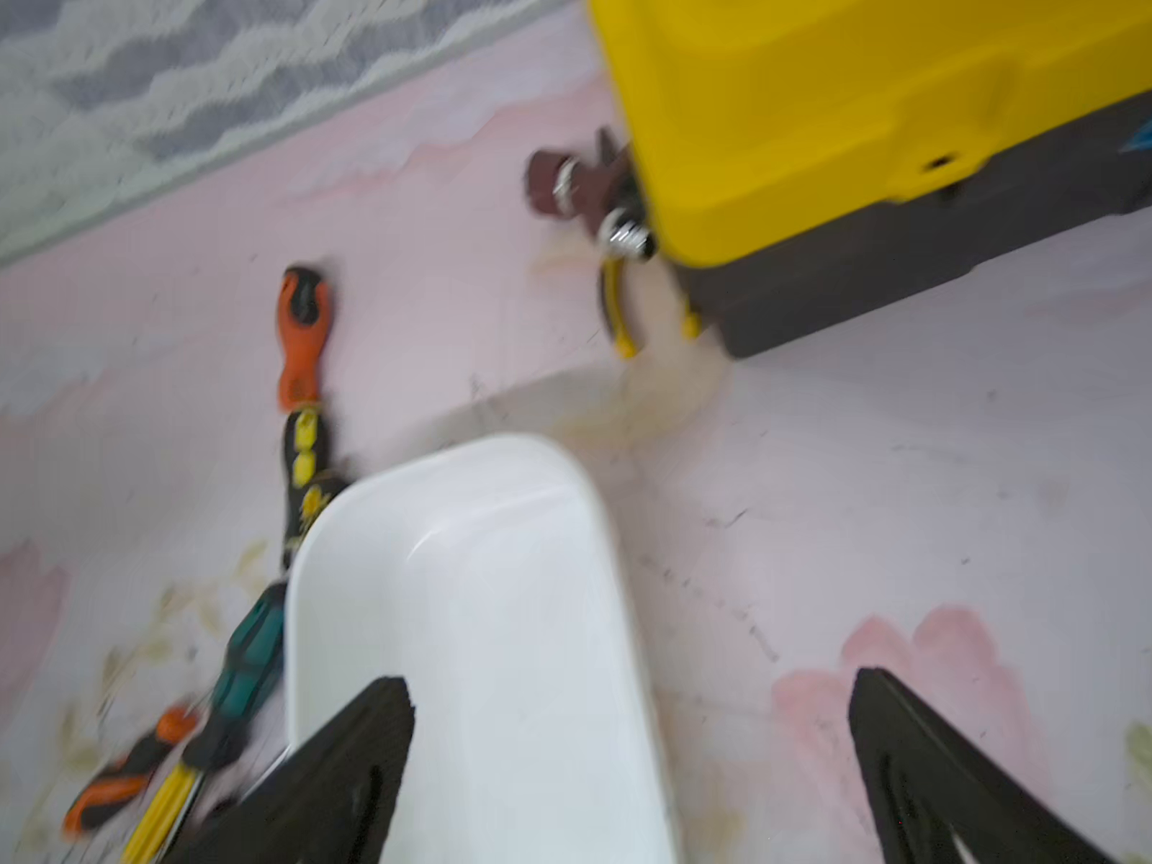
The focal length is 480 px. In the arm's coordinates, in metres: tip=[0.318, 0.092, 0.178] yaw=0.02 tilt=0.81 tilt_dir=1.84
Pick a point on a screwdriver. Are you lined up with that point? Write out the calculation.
Screwdriver: at (122, 781)
Spot straight below the gripper: (707, 634)
Gap right in the image ~ -0.352 m
Gap up in the image ~ -0.086 m
Image right, in the arm's axes = (cos(yaw), sin(yaw)) = (cos(0.02), sin(0.02)) = (1.000, 0.020)
Image up, in the arm's axes = (-sin(yaw), cos(yaw)) = (-0.020, 1.000)
Move = gap right * image right + gap up * image up = -0.352 * (1.000, 0.020) + (-0.086) * (-0.020, 1.000) = (-0.350, -0.093) m
Goal = tip + move = (0.318, 0.092) + (-0.350, -0.093) = (-0.032, -0.001) m
Length of the move = sqrt((-0.350)**2 + (-0.093)**2) = 0.362 m
Lined up (within 0.02 m)? 0.362 >= 0.02, so no
